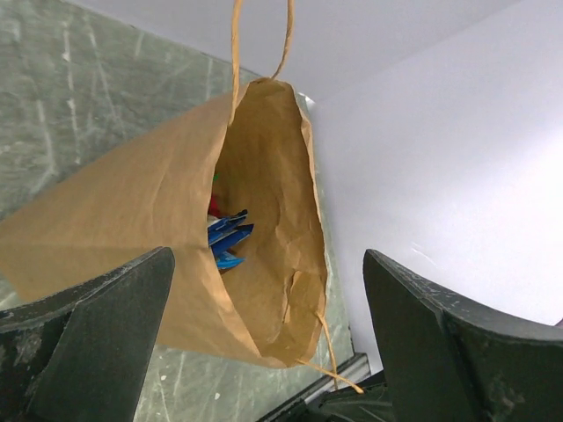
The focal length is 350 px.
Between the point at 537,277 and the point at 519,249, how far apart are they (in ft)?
0.199

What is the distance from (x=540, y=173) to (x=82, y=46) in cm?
83.4

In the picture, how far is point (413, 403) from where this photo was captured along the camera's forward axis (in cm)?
10.0

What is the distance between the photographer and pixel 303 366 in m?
0.725

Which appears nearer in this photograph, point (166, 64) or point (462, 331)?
point (462, 331)

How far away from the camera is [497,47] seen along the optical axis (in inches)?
27.60

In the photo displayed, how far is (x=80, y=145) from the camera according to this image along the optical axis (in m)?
0.479

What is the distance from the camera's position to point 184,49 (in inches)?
25.92

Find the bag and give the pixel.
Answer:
(158, 211)

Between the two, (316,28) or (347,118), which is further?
(347,118)

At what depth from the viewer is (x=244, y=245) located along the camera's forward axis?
451 millimetres

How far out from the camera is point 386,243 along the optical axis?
34.08 inches

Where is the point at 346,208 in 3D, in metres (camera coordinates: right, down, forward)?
(0.177, -0.012, 0.935)

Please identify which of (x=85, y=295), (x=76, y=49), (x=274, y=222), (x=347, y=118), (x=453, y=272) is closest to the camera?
(x=85, y=295)

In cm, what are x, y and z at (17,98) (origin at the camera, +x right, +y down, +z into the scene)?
(-33.5, -14.7, 43.3)

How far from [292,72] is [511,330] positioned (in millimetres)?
846

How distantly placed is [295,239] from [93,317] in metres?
0.319

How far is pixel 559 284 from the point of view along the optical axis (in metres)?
0.647
